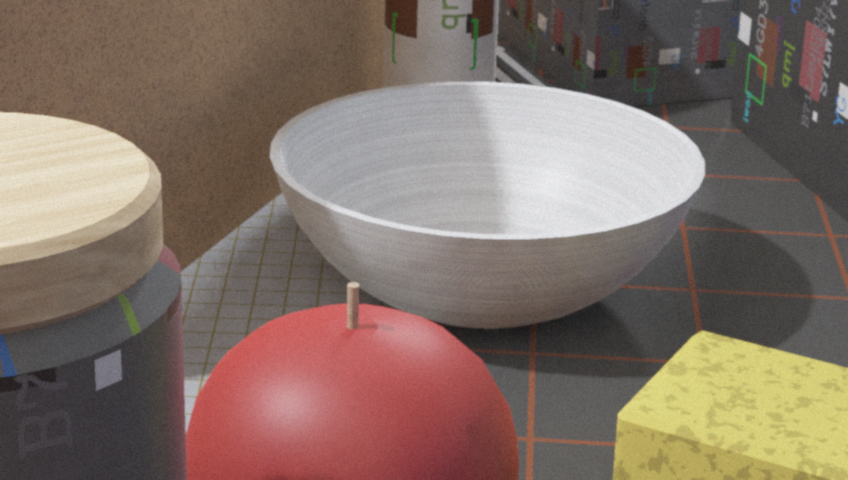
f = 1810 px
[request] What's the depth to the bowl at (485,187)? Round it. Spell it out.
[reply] Sixty-two centimetres
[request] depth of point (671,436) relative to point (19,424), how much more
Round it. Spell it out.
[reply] Sixteen centimetres
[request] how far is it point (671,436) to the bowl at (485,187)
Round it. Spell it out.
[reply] Nineteen centimetres
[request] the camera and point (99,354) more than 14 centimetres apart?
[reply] Yes
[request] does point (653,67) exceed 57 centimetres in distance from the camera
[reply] Yes
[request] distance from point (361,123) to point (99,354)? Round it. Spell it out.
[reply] Thirty-two centimetres
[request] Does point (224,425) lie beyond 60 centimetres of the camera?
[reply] No
